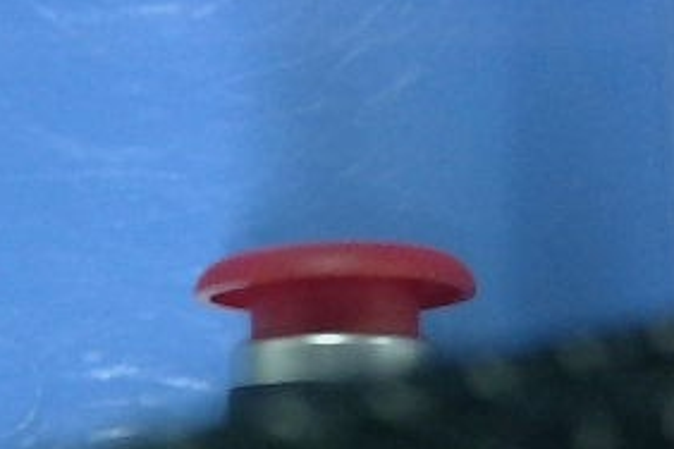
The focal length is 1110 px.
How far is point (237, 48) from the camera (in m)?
0.182
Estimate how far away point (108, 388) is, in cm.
17.4
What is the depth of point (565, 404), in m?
0.109
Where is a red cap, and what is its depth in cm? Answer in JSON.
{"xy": [335, 287], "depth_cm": 13.4}
